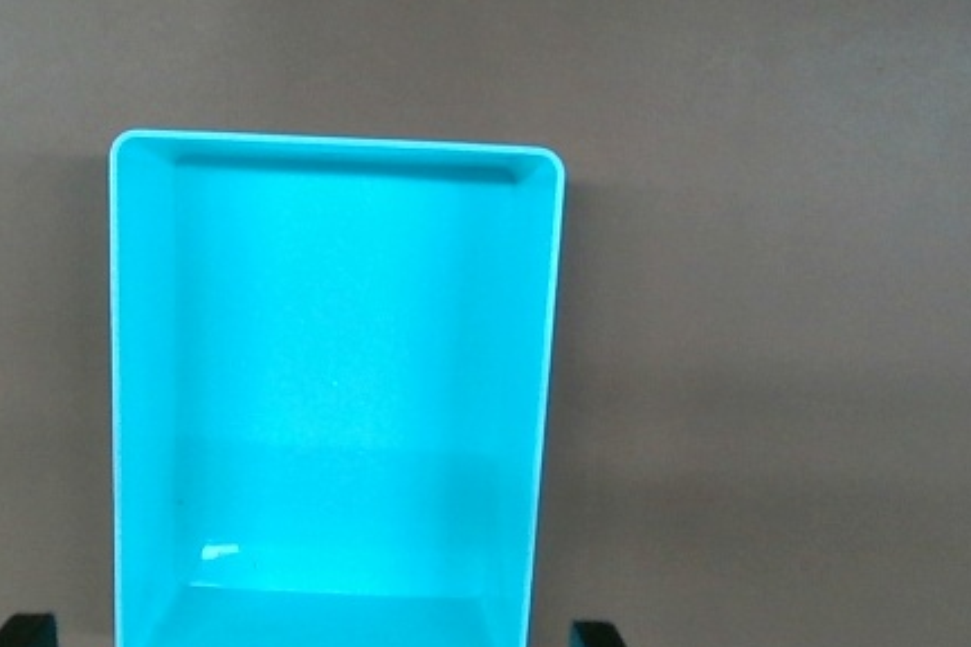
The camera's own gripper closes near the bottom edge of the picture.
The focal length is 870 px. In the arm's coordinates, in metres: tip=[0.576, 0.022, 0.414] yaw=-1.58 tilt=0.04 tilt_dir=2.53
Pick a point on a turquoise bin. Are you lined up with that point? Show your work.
Turquoise bin: at (331, 302)
Spot straight below the gripper: (370, 320)
Gap right in the picture ≈ -0.025 m
Gap up in the picture ≈ 0.012 m
Picture right, in the arm's axes = (cos(yaw), sin(yaw)) = (cos(-1.58), sin(-1.58)) = (-0.009, -1.000)
Picture up, in the arm's axes = (-sin(yaw), cos(yaw)) = (1.000, -0.009)
Move = gap right × picture right + gap up × picture up = -0.025 × (-0.009, -1.000) + 0.012 × (1.000, -0.009) = (0.012, 0.025) m
Target = tip + move = (0.576, 0.022) + (0.012, 0.025) = (0.588, 0.047) m
Length of the move = √(0.012² + 0.025²) = 0.028 m
Lined up (within 0.02 m)? 0.028 ≥ 0.02, so no
